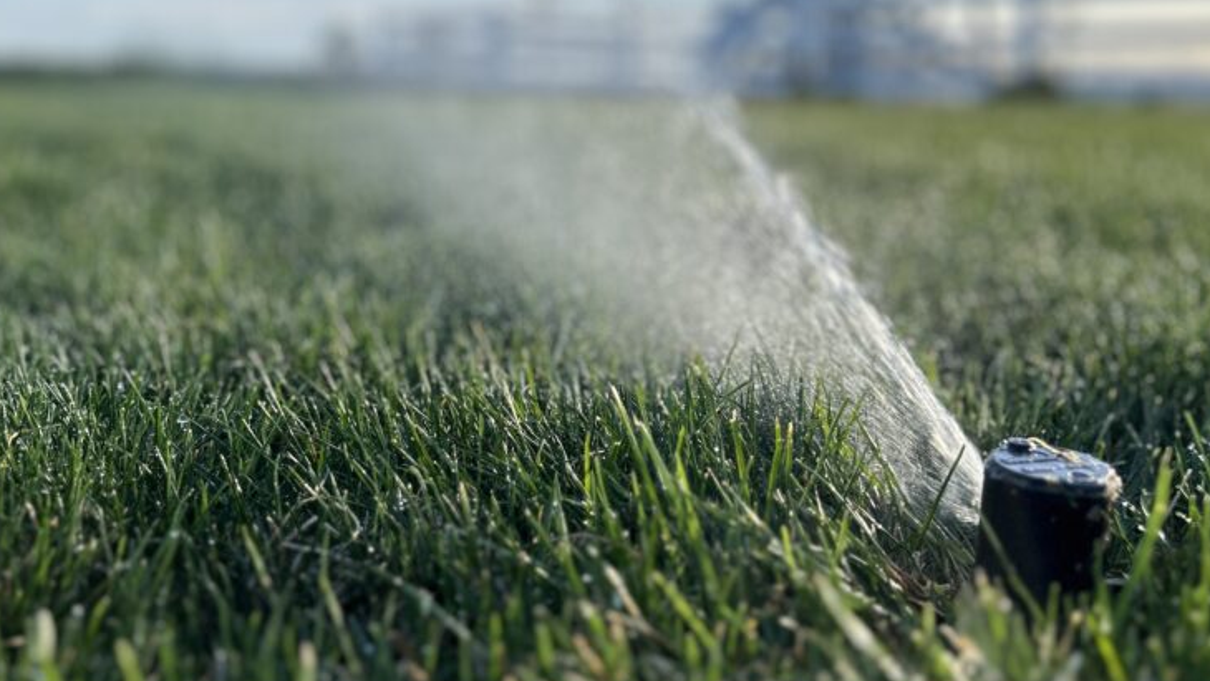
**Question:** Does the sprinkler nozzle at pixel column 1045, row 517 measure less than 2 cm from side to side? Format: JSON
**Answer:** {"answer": false}

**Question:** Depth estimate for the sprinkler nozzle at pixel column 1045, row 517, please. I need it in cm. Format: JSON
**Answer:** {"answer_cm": 49.6}

